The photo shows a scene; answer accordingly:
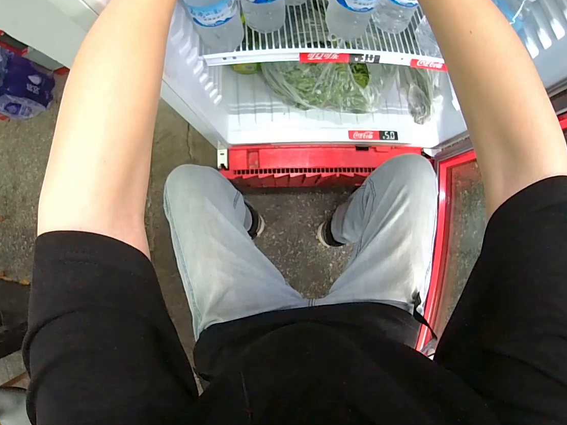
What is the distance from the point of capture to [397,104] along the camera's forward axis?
0.73 meters

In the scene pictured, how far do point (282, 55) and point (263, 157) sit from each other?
37.5 centimetres

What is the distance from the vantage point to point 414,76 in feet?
2.22

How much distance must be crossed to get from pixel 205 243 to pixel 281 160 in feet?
1.13

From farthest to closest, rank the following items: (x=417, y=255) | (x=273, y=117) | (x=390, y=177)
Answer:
(x=273, y=117) → (x=390, y=177) → (x=417, y=255)

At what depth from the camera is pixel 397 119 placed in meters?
0.72

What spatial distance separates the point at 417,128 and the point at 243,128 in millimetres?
437

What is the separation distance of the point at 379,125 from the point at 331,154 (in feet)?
0.47

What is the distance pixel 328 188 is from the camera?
1108mm

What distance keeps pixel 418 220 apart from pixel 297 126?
355mm

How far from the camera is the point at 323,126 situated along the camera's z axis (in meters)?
0.72

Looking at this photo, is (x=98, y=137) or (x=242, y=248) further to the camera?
(x=242, y=248)

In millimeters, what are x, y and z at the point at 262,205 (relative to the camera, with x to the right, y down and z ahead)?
(-73, -23, 1081)

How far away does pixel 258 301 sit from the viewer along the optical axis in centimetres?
54.7

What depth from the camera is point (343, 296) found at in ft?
1.81

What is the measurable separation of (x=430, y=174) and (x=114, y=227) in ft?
1.87

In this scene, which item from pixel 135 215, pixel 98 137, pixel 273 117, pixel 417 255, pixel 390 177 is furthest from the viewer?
pixel 273 117

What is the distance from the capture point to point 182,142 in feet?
3.59

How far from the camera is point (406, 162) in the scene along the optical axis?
1.880 ft

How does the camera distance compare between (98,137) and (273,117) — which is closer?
(98,137)

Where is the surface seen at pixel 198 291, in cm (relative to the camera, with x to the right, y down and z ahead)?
(-14.8, 14.1, 52.7)

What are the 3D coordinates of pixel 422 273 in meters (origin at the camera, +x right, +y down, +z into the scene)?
(0.264, 0.110, 0.539)
